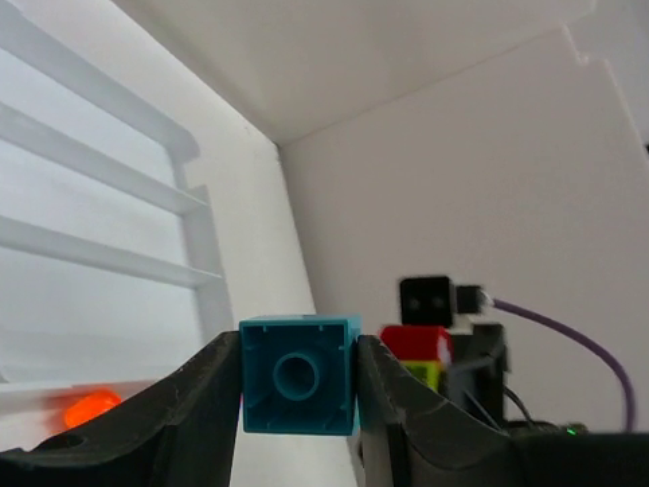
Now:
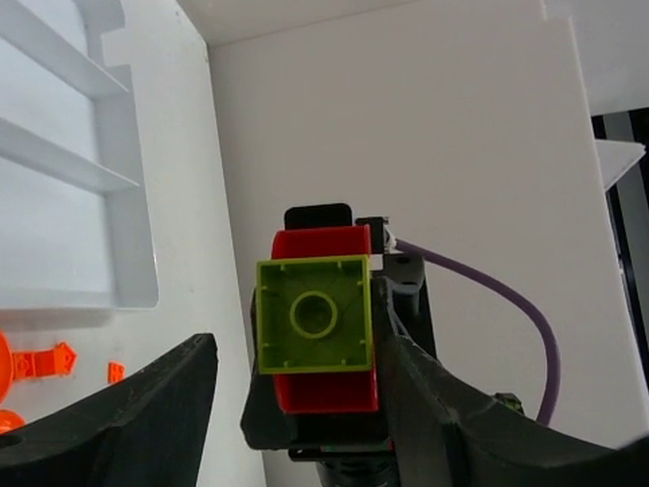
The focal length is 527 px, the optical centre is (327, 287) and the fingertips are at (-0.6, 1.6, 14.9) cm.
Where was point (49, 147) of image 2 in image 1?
[147, 260]
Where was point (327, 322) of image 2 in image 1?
[311, 383]
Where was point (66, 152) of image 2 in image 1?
[161, 262]
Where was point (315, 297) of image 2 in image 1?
[297, 359]
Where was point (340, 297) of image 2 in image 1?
[322, 359]
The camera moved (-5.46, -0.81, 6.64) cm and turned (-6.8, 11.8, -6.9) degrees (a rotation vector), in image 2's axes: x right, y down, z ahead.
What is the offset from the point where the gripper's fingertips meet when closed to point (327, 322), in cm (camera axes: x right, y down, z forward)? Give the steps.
Same point in image 1: (311, 383)
Lens distortion: small
Corrected for the turn = (311, 383) rotated by (6.8, -11.8, 6.9) degrees = (193, 312)
Disparity in x = 193 - 327 = -134 px
Pixels from centre = 193 - 327 = -134 px
Depth = (focal length * move right - pixels from centre * move ahead) / disparity = (527 * (-5.46) - (-134) * 6.64) / (-134) = (-2877.42 - (-889.76)) / (-134) = -1987.66 / (-134) = 14.8 cm
Right of the camera = (x - centre x) * depth / focal length = (327 - 327) * 14.8 / 527 = 0.0 cm
Down from the camera = (y - centre y) * depth / focal length = (322 - 287) * 14.8 / 527 = 1.0 cm
Offset = (right, down, depth) - fingertips = (0.0, 1.0, 14.8) - (-0.6, 1.6, 14.9) = (0.6, -0.6, -0.1) cm
Between the fingers? yes
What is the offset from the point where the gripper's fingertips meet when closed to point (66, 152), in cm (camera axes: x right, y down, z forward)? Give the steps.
Same point in image 1: (161, 262)
Lens distortion: small
Corrected for the turn = (161, 262) rotated by (6.8, -11.8, 6.9) degrees = (37, 164)
Disparity in x = 37 - 66 = -29 px
Pixels from centre = 37 - 327 = -290 px
Depth = (focal length * move right - pixels from centre * move ahead) / disparity = (527 * (-5.46) - (-290) * 6.64) / (-29) = (-2877.42 - (-1925.6)) / (-29) = -951.82 / (-29) = 32.8 cm
Right of the camera ~ -16.4 cm
Down from the camera ~ -8.5 cm
Offset = (right, down, depth) - fingertips = (-16.4, -8.5, 32.8) - (-0.6, 1.6, 14.9) = (-15.8, -10.1, 17.9) cm
Between the fingers? no
